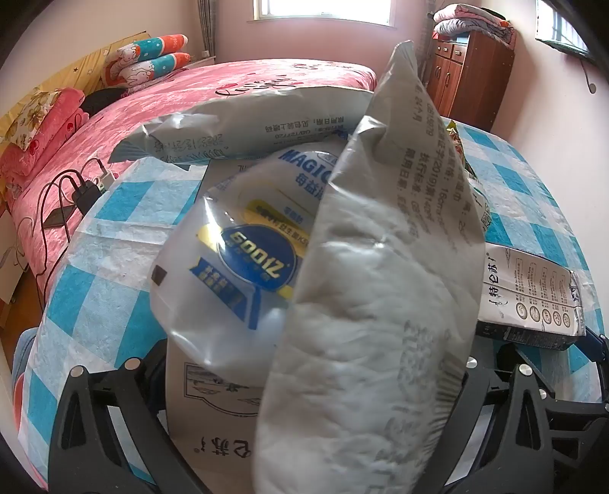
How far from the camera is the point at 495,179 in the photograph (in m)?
0.200

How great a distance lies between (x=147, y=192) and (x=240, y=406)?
8.05 inches

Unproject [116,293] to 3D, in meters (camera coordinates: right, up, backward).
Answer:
(-0.127, -0.032, -0.121)

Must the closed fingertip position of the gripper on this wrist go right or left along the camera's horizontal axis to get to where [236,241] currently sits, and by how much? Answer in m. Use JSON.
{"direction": "left", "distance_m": 0.020}

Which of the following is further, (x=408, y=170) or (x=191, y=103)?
(x=191, y=103)

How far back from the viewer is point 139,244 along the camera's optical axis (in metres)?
0.146

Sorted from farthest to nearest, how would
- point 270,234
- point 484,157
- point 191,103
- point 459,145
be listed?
1. point 191,103
2. point 484,157
3. point 459,145
4. point 270,234

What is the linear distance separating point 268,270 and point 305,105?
7.2cm

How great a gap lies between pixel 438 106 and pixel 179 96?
63.64 inches

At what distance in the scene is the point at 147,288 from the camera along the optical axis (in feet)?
0.412

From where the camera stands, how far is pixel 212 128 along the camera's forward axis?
3.52 inches

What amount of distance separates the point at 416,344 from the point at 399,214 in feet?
0.124

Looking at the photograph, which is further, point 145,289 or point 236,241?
point 145,289

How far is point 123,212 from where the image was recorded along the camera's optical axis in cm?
16.8

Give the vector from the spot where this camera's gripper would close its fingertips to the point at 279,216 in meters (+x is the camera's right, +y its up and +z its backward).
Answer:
(-0.007, 0.046, 0.053)

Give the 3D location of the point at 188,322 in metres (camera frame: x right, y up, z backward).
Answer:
(-0.034, -0.022, -0.062)

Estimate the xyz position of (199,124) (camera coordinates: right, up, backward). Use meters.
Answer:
(-0.046, 0.057, -0.088)

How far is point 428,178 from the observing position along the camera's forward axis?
7.0cm

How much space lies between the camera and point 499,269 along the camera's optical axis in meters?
0.103

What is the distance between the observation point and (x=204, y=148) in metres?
0.094

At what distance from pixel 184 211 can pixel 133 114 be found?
98.7 cm

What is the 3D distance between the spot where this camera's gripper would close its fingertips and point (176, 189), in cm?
15.0

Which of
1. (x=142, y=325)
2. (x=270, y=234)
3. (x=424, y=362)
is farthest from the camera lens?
(x=142, y=325)

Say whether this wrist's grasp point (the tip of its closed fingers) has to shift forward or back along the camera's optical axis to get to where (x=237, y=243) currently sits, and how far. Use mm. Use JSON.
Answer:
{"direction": "back", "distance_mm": 61}

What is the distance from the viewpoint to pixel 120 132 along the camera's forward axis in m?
0.576

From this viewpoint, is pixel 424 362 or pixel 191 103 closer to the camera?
pixel 424 362

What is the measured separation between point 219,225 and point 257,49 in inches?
109.89
